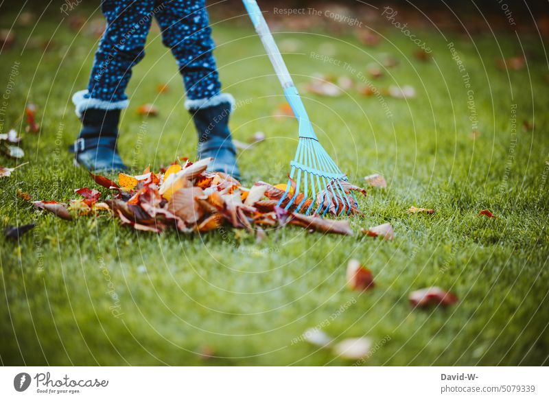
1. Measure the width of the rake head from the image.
approximately 0.16 m
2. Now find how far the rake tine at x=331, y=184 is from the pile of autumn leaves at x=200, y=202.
approximately 0.29 m
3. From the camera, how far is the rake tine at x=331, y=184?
approximately 1.28 m
